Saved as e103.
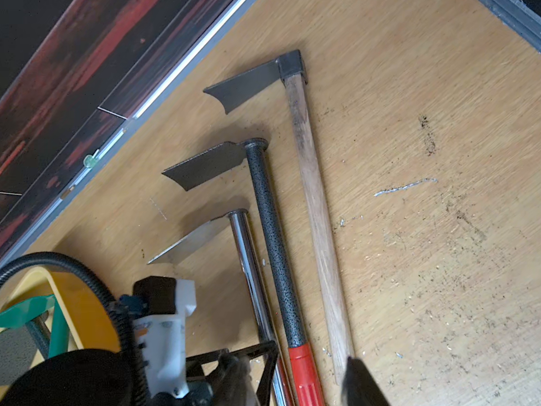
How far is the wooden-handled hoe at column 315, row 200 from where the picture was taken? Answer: 13.5 inches
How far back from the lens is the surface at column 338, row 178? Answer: 13.9 inches
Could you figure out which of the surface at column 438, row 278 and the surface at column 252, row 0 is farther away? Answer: the surface at column 252, row 0
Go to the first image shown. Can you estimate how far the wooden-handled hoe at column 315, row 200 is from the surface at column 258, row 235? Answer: 3.7 inches
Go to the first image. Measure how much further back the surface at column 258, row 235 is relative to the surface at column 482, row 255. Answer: 4.4 inches
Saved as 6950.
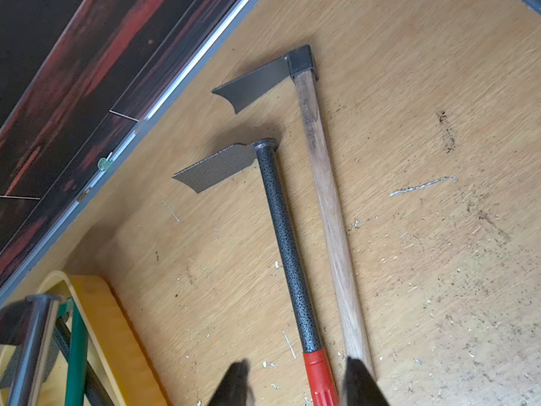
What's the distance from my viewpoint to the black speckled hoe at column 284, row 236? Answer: 13.7 inches
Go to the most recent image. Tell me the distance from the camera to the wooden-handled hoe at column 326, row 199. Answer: 13.2 inches
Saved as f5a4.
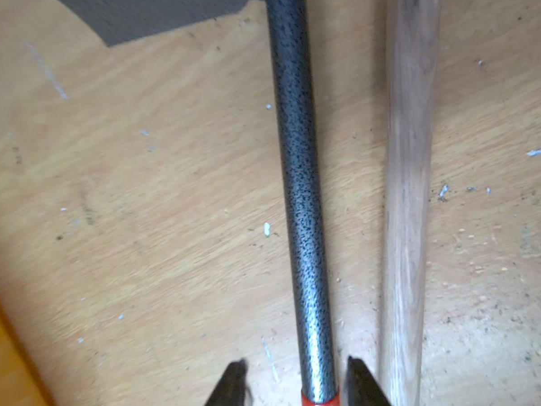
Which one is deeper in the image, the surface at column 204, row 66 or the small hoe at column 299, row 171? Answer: the surface at column 204, row 66
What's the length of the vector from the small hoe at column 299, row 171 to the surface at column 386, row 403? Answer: 4.4 inches
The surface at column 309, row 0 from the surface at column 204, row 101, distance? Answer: 3.4 inches
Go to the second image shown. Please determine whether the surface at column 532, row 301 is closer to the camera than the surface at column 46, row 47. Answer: yes
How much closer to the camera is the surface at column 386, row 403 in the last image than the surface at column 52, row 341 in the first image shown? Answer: 14.5 inches
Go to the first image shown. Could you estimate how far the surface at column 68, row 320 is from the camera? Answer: 16.6 inches
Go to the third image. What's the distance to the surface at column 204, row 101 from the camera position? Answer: 8.1 inches
